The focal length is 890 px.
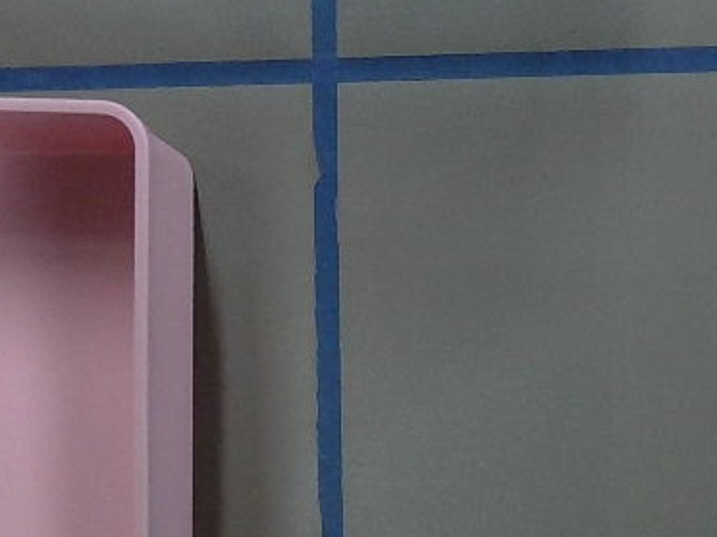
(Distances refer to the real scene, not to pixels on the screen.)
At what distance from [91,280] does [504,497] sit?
0.637 feet

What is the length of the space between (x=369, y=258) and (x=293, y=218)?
0.116 feet

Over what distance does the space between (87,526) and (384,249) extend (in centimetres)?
17.3

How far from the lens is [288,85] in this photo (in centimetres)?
36.5

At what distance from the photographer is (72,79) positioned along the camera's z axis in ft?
1.207

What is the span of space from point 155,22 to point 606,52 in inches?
7.31

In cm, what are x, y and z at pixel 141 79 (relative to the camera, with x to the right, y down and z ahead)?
(-9.1, -7.9, 36.7)

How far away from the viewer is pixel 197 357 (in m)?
0.375

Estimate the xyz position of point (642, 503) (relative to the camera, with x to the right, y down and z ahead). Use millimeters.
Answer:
(116, 96, 374)

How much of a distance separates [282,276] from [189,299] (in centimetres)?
3.9

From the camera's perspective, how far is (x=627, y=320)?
1.210ft

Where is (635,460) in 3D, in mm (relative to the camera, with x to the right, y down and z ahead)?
(113, 78, 373)

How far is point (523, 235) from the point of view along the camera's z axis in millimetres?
367

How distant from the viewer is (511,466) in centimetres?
37.5

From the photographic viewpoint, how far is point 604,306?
1.209 ft

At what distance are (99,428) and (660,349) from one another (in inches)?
9.24

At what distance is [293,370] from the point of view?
1.229ft

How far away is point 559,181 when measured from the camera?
0.365 m
